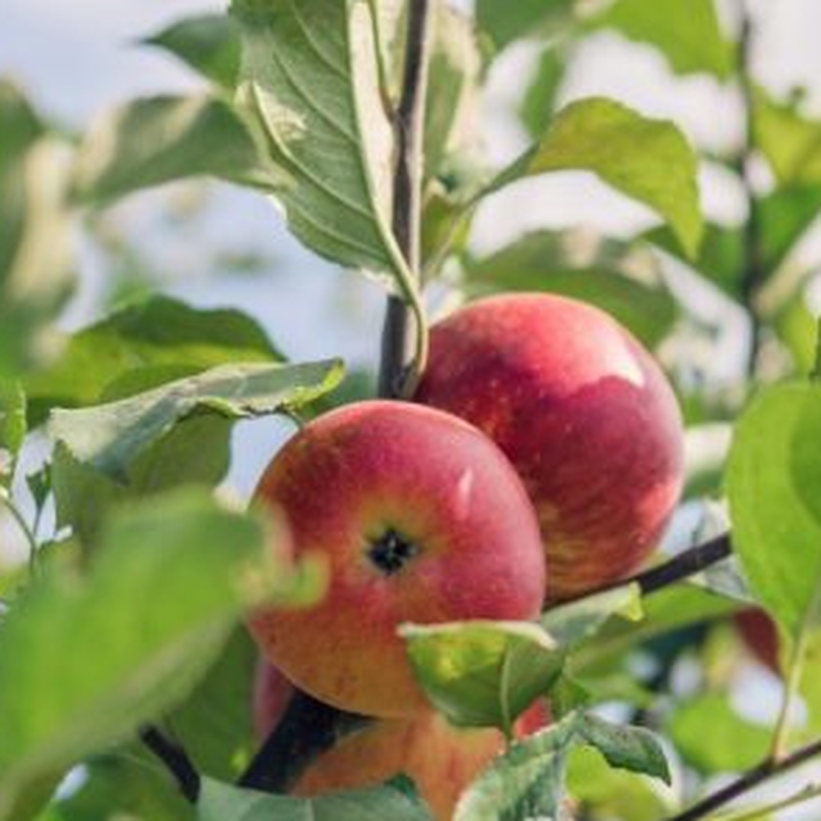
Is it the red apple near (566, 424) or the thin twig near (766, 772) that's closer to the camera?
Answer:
The thin twig.
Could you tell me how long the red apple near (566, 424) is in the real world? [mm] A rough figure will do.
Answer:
Around 77mm.
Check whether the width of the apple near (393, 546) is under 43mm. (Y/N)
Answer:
N.
